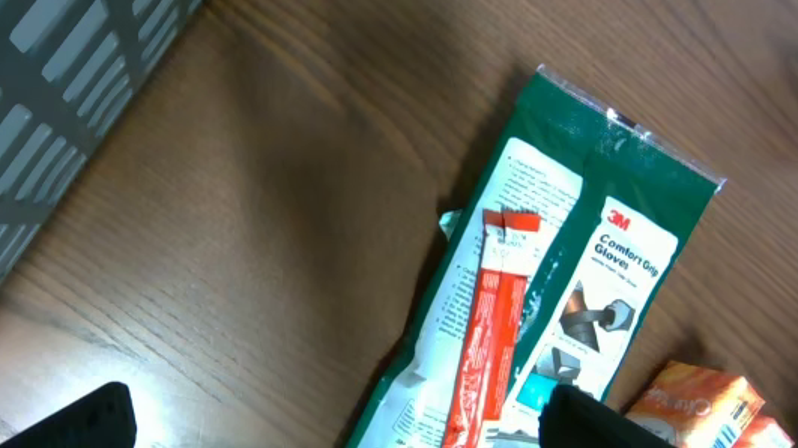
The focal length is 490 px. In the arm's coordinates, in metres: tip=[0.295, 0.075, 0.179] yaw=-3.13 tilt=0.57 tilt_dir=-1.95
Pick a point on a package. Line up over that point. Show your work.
Package: pixel (582, 170)
Where the gripper would land: (252, 318)
Gap right in the picture ≈ 0.178 m
Gap up in the picture ≈ 0.086 m
Picture right, in the arm's axes = (cos(yaw), sin(yaw)) = (cos(-3.13), sin(-3.13)) = (-1.000, -0.012)
Picture up, in the arm's axes = (-sin(yaw), cos(yaw)) = (0.012, -1.000)
Move = gap right × picture right + gap up × picture up = 0.178 × (-1.000, -0.012) + 0.086 × (0.012, -1.000) = (-0.177, -0.088) m
Target = tip + move = (0.295, 0.075) + (-0.177, -0.088) = (0.118, -0.013) m
Length of the move = √((-0.177)² + (-0.088)²) = 0.198 m
Lined up before the move (within 0.02 m)? 0.198 ≥ 0.02, so no
